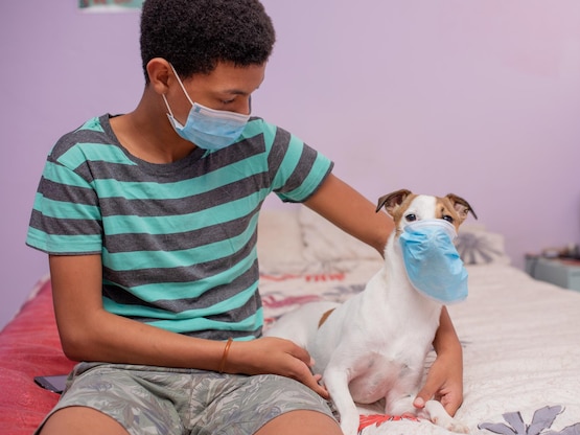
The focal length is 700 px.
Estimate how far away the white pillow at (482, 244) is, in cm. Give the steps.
Opposite edges: (455, 246), (504, 246)
True span ≈ 25.0 cm
Span in pixels = 504 − 455 = 49 px
Distance = focal length × true span / span in pixels = 700 × 25.0 / 49 = 357.1 cm
